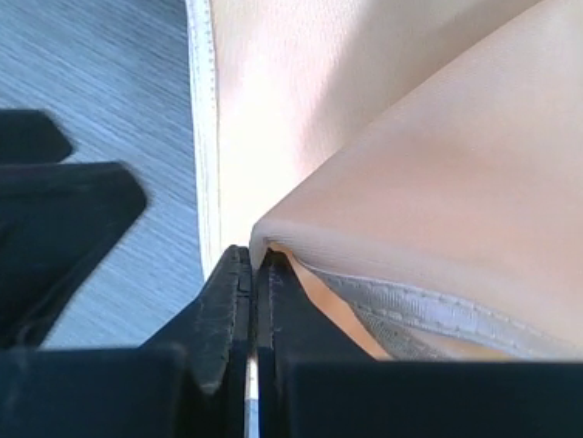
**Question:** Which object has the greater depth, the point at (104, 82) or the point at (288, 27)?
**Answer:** the point at (104, 82)

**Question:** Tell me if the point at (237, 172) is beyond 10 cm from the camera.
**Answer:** yes

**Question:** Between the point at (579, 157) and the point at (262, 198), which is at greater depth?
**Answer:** the point at (262, 198)

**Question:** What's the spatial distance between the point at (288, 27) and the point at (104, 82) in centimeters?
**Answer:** 7.5 cm

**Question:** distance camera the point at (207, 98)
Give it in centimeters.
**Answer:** 19.7 cm

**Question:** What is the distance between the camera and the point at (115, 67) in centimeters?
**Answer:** 20.5 cm

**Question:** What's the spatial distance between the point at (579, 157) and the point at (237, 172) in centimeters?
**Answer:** 10.6 cm

